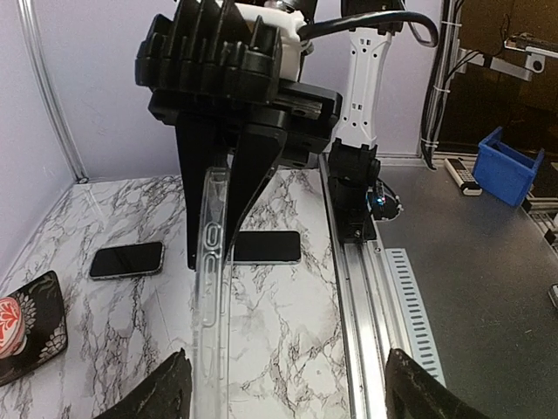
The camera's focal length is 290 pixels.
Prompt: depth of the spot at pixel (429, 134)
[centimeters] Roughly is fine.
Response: Approximately 67 cm.

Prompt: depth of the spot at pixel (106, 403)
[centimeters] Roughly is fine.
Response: Approximately 29 cm.

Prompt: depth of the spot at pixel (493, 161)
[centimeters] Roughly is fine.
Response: Approximately 56 cm.

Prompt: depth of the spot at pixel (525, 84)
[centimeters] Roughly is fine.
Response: Approximately 112 cm.

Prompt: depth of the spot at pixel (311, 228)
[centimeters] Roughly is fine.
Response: Approximately 53 cm.

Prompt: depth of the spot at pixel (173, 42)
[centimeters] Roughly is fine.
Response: Approximately 9 cm.

